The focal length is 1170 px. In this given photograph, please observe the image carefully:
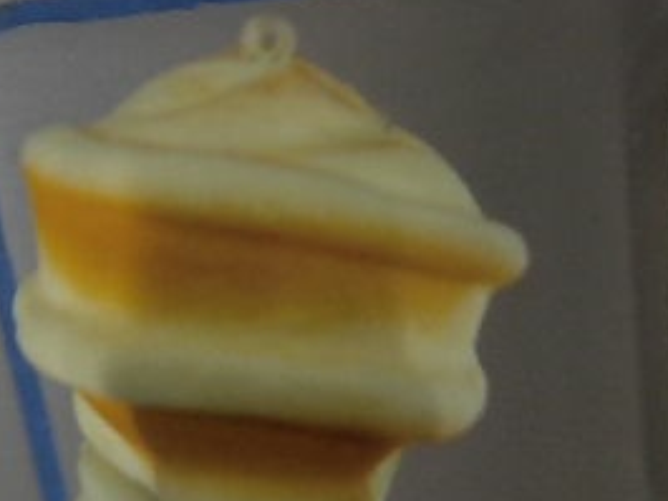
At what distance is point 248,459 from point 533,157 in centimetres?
26.5

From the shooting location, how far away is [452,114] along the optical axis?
0.38 meters

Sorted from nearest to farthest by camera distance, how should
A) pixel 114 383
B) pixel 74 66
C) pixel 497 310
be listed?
pixel 114 383 < pixel 74 66 < pixel 497 310

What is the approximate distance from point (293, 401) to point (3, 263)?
290mm

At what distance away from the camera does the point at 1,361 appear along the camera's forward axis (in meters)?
0.42

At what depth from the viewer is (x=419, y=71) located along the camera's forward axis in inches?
14.54

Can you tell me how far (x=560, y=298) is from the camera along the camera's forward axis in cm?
40.7

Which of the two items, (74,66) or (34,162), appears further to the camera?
(74,66)

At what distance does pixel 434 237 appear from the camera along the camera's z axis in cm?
13.8

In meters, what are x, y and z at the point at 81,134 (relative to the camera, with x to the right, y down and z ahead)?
(-0.030, -0.013, 0.135)

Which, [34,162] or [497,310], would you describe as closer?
[34,162]

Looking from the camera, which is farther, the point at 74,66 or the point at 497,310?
the point at 497,310

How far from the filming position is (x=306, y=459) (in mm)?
137

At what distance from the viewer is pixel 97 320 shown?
0.13 meters

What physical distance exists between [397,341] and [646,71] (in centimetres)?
25.7

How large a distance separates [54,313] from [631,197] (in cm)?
28.5

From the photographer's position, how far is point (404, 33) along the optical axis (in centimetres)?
36.3

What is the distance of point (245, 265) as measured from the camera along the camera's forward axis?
0.13m

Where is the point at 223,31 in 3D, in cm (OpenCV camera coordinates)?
(-3.4, -6.9, 36.2)

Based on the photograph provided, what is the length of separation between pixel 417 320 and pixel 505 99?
0.25 meters

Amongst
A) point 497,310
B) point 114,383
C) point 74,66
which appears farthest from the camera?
point 497,310

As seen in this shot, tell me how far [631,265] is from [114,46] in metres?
0.18

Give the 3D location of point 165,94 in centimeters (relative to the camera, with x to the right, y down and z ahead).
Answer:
(-2.0, -1.9, 14.0)
